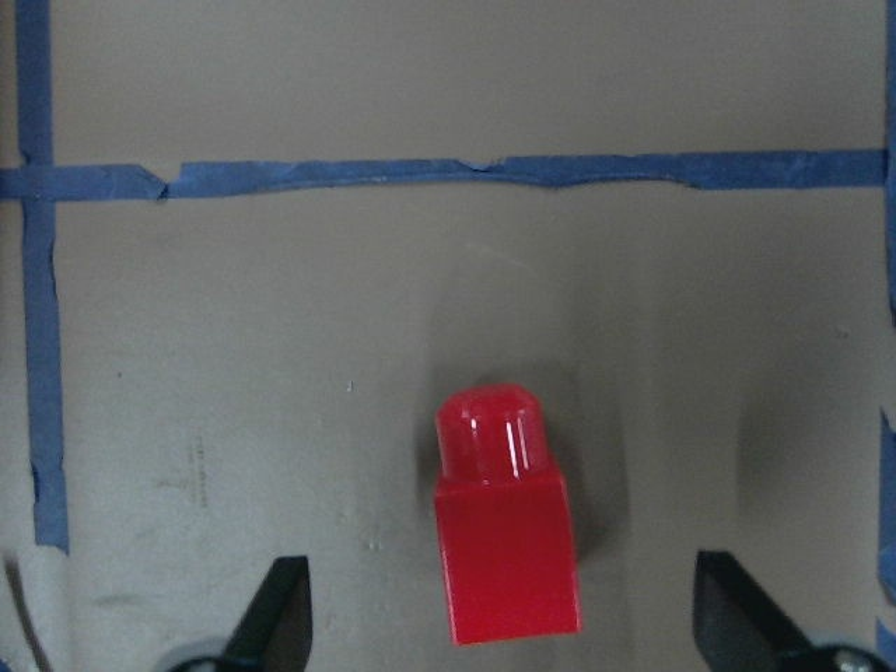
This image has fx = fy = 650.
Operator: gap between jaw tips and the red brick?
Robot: 0.013 metres.
